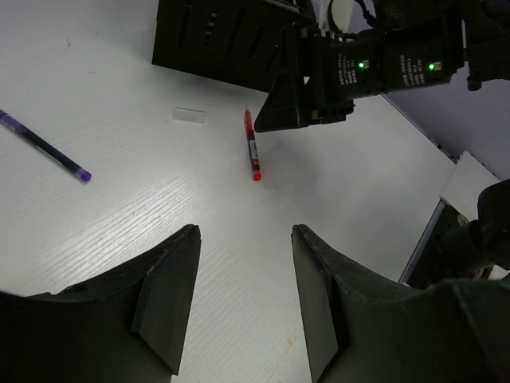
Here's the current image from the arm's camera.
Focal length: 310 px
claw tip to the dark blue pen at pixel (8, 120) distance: 29.7 cm
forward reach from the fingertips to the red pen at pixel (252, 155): 21.4 cm
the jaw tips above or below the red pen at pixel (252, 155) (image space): below
